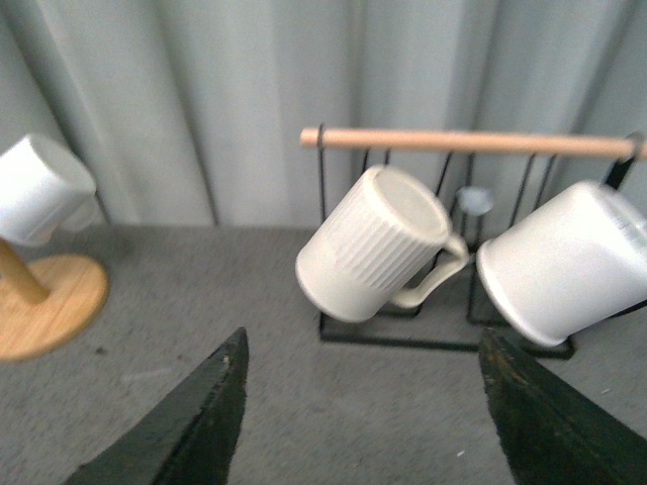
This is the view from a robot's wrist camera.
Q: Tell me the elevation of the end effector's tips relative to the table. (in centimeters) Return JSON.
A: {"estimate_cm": 23.3}
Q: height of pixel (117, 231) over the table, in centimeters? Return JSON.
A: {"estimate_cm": 0.0}
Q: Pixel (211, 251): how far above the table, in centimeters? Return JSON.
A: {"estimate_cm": 0.0}
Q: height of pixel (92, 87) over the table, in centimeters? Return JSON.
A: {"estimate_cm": 18.2}
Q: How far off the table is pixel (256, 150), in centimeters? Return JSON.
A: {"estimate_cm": 10.3}
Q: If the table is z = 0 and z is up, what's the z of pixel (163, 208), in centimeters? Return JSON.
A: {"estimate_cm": 2.8}
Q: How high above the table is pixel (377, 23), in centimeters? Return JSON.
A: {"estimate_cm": 21.7}
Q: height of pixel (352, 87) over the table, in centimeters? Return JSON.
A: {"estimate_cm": 16.5}
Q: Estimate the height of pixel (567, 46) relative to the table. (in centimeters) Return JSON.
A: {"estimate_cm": 19.9}
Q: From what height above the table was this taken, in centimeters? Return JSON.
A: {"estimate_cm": 31.8}
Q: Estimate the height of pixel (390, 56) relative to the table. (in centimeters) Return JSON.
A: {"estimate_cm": 19.1}
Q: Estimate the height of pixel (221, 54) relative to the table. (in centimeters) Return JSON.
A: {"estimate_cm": 20.1}
